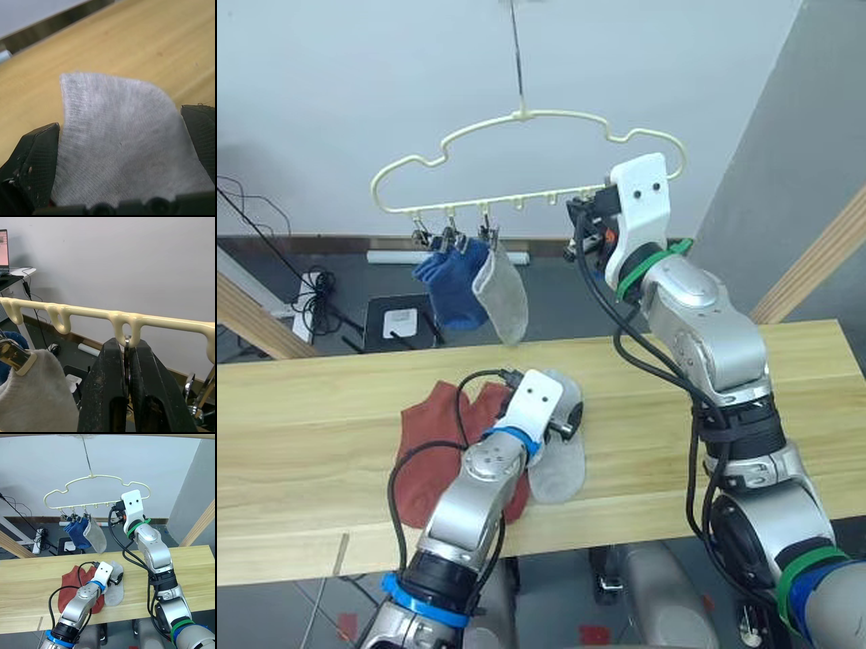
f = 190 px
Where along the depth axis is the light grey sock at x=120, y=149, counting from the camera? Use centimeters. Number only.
9.8
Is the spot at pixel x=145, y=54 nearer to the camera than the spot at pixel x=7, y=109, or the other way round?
spot at pixel x=7, y=109
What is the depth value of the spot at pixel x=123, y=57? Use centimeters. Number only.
16.3
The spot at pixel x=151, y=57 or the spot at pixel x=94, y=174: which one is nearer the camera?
spot at pixel x=94, y=174
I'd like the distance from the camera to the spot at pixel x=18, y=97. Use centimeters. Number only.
14.5
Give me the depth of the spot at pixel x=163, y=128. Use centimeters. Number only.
10.2
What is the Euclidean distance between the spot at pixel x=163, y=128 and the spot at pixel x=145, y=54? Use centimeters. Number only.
8.5
